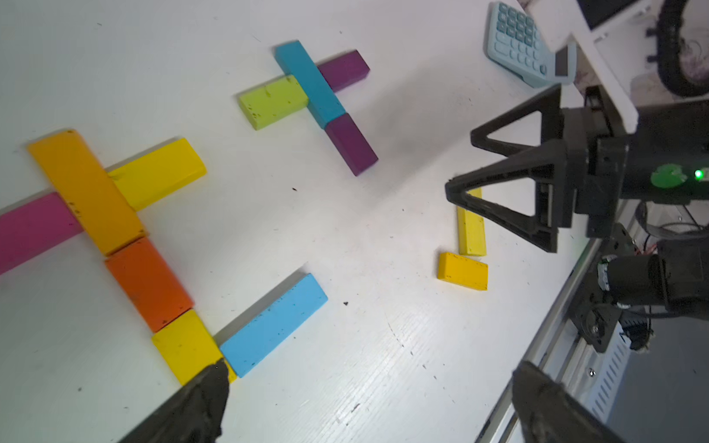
**Question:** how far away is pixel x=655, y=428 from the camera in this shot
(in cm) Roughly is fine.
**Answer:** 38 cm

**Question:** How far away does pixel x=213, y=341 sit from the point where this was shot? (in cm) Roughly is fine.
**Answer:** 23 cm

**Question:** camera to pixel x=511, y=76 distance pls
(in cm) Roughly is fine.
**Answer:** 45 cm

**Question:** How far does the camera sit from pixel x=169, y=33? (in cm) Roughly is fine.
**Answer:** 28 cm

**Question:** How far into the scene is pixel x=157, y=74, counting from the camera? (in cm) Roughly is fine.
**Answer:** 27 cm

**Question:** What's the camera depth reading for pixel x=273, y=85? (in cm) Roughly is fine.
**Answer:** 29 cm

**Question:** how about pixel x=259, y=11, is it farther than 60 cm from the camera
Yes or no?
**Answer:** no

**Question:** I'm wondering how far pixel x=511, y=76 is from pixel x=169, y=33. (in cm) Roughly is fine.
**Answer:** 46 cm

